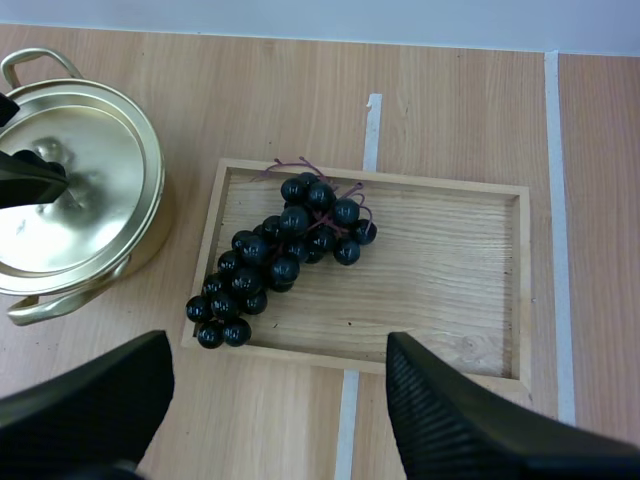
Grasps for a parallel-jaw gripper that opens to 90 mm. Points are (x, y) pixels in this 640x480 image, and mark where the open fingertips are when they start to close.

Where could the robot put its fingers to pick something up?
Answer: [[230, 226], [307, 295]]

